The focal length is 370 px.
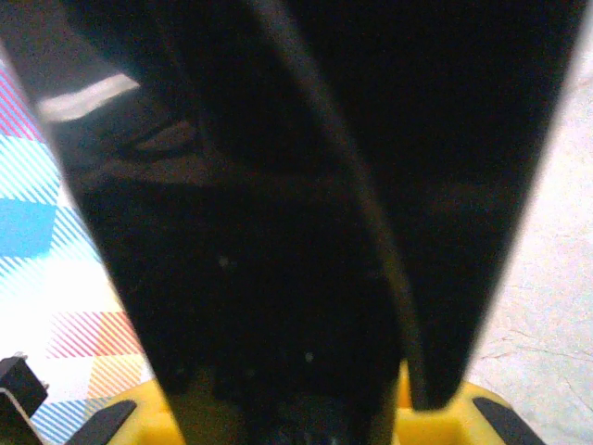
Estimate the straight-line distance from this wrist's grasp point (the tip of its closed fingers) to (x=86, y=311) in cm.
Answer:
62.3

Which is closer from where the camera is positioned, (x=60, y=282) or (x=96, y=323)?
(x=60, y=282)

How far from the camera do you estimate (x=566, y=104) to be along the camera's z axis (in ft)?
0.67

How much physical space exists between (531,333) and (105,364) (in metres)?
0.67

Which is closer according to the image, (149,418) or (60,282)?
(149,418)

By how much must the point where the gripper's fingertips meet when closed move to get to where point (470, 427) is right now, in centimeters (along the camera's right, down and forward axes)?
(2.5, -0.4, -3.8)

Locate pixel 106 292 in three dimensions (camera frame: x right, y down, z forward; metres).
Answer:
(-0.313, 0.116, 0.609)

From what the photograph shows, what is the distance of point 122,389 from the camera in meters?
0.67

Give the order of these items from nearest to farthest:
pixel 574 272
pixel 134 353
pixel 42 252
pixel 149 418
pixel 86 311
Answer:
pixel 149 418, pixel 574 272, pixel 42 252, pixel 86 311, pixel 134 353

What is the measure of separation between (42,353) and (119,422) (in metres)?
0.67

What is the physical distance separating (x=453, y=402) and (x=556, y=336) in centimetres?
17.5

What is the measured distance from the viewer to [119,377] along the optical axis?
66.1 cm

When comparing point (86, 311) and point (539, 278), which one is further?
point (86, 311)

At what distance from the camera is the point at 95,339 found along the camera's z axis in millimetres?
621

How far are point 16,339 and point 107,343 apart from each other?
13.2 centimetres

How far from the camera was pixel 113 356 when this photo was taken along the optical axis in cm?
64.5

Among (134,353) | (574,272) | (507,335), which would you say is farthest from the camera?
(134,353)

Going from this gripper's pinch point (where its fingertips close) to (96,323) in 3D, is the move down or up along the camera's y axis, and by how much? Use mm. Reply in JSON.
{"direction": "down", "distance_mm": 134}

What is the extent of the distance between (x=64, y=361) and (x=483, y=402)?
71.0 centimetres

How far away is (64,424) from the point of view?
628mm

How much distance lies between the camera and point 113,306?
622 mm

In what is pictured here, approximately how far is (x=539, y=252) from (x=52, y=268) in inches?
24.56

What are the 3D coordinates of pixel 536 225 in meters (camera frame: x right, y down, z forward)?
(0.141, 0.001, 0.208)

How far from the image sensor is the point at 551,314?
195 mm

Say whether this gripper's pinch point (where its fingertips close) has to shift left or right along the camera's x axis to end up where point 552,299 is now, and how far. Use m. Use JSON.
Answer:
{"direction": "right", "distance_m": 0.140}

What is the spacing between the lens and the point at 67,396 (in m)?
0.62

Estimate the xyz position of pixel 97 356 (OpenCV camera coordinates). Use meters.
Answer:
(-0.340, 0.232, 0.631)
